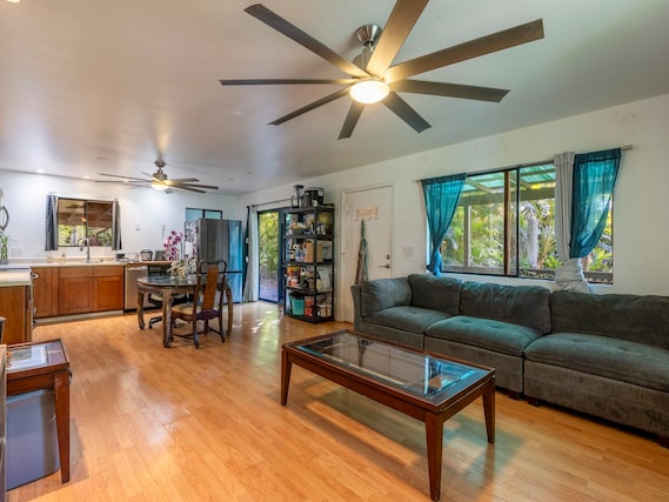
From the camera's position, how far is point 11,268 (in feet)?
14.2

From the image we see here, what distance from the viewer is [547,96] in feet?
9.10

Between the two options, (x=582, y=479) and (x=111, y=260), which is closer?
(x=582, y=479)

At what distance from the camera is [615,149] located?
2977 mm

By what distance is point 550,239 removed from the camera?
3479mm

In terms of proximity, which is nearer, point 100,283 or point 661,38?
point 661,38

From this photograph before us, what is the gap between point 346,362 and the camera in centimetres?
230

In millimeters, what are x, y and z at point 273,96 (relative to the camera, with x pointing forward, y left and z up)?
(2652, 490, 1223)

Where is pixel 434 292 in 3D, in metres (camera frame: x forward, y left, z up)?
(3.89, -1.13, -0.47)

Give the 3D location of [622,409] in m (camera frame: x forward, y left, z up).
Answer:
(2.28, -1.88, -1.04)

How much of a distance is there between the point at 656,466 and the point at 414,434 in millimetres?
1329

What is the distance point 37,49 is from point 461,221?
407 cm

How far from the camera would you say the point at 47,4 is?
1627mm

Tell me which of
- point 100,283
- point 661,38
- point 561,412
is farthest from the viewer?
point 100,283

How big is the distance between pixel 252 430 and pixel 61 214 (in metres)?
5.61

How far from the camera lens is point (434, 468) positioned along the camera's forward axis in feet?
5.45

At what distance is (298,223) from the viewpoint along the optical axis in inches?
220

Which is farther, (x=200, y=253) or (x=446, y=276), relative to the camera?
(x=200, y=253)

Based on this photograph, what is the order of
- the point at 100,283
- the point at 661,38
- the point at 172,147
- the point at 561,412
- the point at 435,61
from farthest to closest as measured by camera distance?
the point at 100,283
the point at 172,147
the point at 561,412
the point at 661,38
the point at 435,61

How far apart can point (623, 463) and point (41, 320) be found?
6823 mm

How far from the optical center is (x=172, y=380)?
298 centimetres

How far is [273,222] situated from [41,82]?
4.78 meters

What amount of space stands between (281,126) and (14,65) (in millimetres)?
1981
